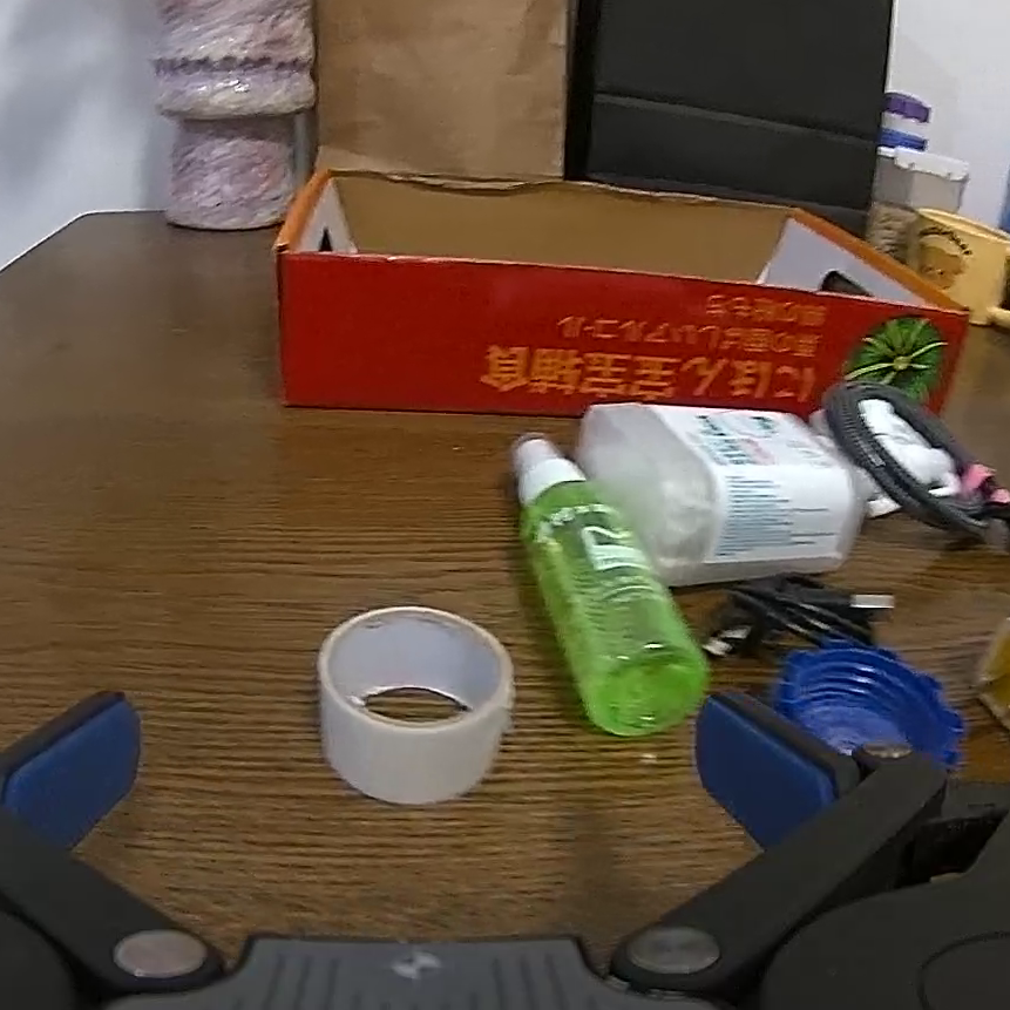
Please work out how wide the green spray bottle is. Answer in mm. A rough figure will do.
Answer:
around 32 mm
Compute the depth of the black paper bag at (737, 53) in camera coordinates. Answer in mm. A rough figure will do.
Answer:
around 596 mm
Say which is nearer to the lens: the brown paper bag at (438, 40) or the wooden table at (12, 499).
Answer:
the wooden table
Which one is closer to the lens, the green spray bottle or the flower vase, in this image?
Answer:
the green spray bottle
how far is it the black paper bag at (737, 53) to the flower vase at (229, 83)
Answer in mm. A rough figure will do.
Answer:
around 393 mm
